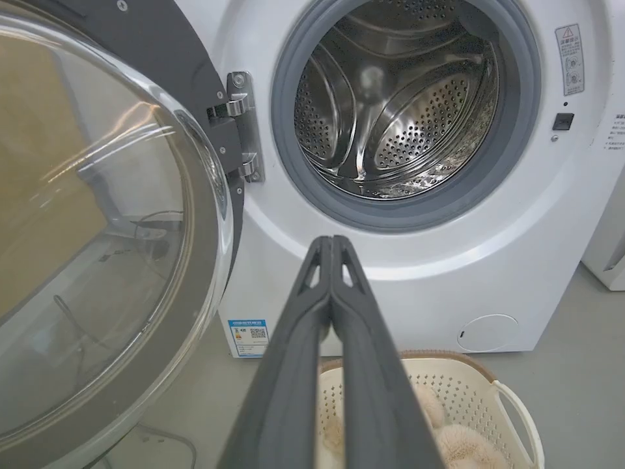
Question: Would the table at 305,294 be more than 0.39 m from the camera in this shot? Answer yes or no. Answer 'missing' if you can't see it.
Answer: missing

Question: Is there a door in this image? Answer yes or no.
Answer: yes

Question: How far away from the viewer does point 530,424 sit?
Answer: 0.363 m

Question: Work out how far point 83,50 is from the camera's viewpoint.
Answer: 0.194 m

